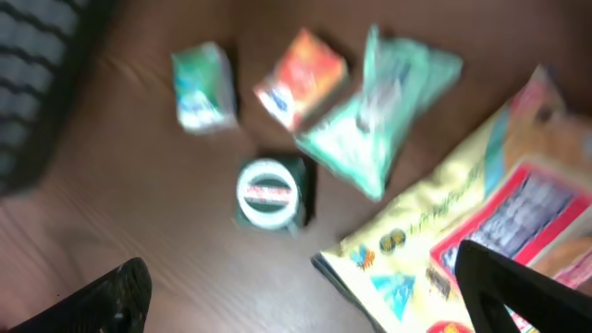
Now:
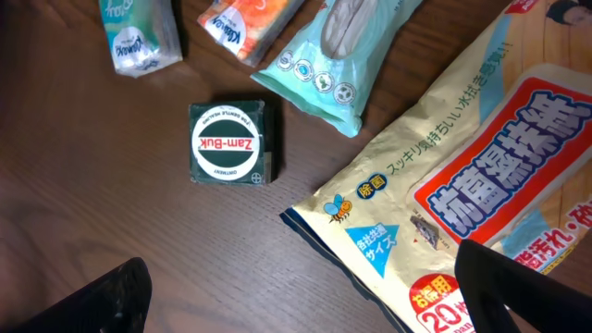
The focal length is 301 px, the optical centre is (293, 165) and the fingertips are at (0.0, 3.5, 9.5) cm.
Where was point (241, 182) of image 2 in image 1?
[278, 228]
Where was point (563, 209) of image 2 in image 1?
[551, 273]
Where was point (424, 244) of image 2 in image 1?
[437, 294]
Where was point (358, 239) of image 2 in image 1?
[379, 285]
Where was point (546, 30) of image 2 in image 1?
[536, 125]
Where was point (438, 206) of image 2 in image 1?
[449, 262]
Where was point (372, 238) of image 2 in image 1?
[392, 285]
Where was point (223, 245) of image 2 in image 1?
[254, 285]
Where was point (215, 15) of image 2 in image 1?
[270, 88]
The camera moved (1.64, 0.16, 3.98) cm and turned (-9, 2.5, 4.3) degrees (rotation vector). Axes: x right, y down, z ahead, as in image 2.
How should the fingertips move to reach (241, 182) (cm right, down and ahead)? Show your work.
In image 1: (278, 228)
Lens distortion: small
Without the rotation = (278, 228) rotated by (9, -2.5, -4.3) degrees = (268, 181)
Shift in x = 268 - 241 = 27 px
Pixels from centre = 268 - 293 = -25 px
Depth = (focal length × move right - pixels from centre × move ahead) / shift = (301 × 1.64 - (-25) × 3.98) / 27 = (493.64 - (-99.5)) / 27 = 593.14 / 27 = 22.0 cm
Right of the camera = (x - centre x) × depth / focal length = (241 - 293) × 22.0 / 301 = -3.8 cm
Down from the camera = (y - centre y) × depth / focal length = (182 - 165) × 22.0 / 301 = 1.2 cm
Offset = (right, down, depth) - fingertips = (-3.8, 1.2, 22.0) - (0.0, 3.5, 9.5) = (-3.8, -2.3, 12.5) cm
Between the fingers? no
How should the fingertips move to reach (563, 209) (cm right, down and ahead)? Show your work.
In image 1: (551, 273)
Lens distortion: small
Without the rotation = (551, 273) rotated by (9, -2.5, -4.3) degrees = (525, 202)
Shift in x = 525 - 563 = -38 px
Pixels from centre = 525 - 293 = 232 px
Depth = (focal length × move right - pixels from centre × move ahead) / shift = (301 × 1.64 - 232 × 3.98) / (-38) = (493.64 - 923.36) / (-38) = -429.72 / (-38) = 11.3 cm
Right of the camera ≈ 10.3 cm
Down from the camera ≈ 1.7 cm
Offset = (right, down, depth) - fingertips = (10.3, 1.7, 11.3) - (0.0, 3.5, 9.5) = (10.3, -1.8, 1.8) cm
Between the fingers? no
